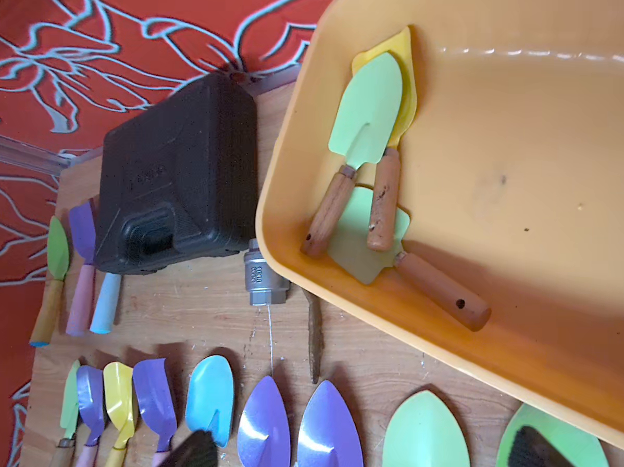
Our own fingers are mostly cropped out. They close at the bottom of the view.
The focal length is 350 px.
Which way is the storage box seen at x=605, y=187, left or right of the gripper jaws?
Answer:
right
Right or left: which way to slide the gripper toward the yellow shovel seen at x=402, y=49?
Answer:
right
fingertips to the top shovel seen at x=364, y=111, forward component along the gripper's pointing direction only?
Answer:
29.6 centimeters
Along the approach vector, what's the offset from the TCP to the yellow shovel seen at x=402, y=49?
Answer:
30.3 centimeters
How far does the storage box seen at x=605, y=187 lie from the point of view of this shot?
Answer:
25.1 centimeters
the move, not forward, that aims the claw at the top shovel seen at x=364, y=111?
Answer:
left by 0.3 centimeters, up by 4.8 centimeters
